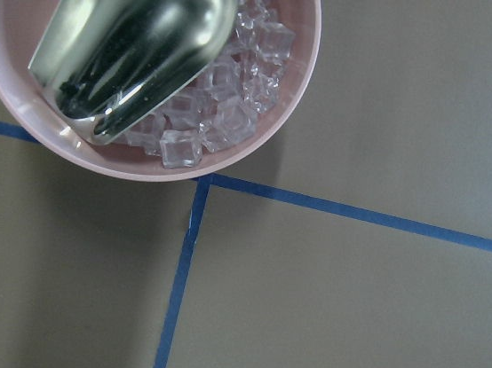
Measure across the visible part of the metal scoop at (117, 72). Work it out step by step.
Actual span ≈ 10.8 cm
Edges: (31, 72), (199, 72)
Apparent span = 199 - 31 = 168 px
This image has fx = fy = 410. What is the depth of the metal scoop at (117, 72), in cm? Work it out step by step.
Distance = focal length * actual span / apparent span = 410 * 10.8 / 168 = 26.4 cm
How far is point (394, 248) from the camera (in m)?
0.360
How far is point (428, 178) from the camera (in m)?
0.363
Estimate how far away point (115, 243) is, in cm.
33.4
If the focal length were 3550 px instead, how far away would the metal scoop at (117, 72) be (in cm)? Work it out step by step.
Distance = focal length * actual span / apparent span = 3550 * 10.8 / 168 = 228.2 cm
